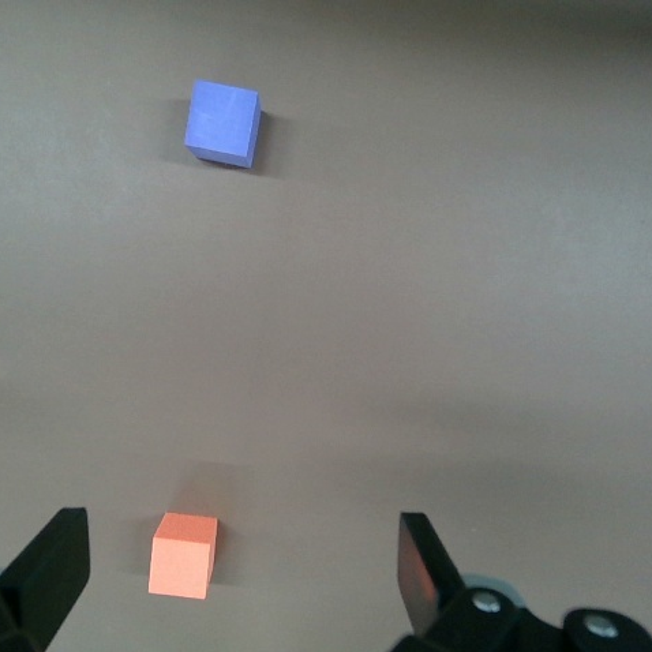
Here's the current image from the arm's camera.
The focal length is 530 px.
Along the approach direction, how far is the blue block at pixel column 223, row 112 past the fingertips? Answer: 35.5 cm
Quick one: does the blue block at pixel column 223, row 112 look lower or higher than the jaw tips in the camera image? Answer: higher
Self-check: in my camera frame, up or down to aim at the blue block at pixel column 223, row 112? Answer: up
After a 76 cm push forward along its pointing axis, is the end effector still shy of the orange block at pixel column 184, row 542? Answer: no
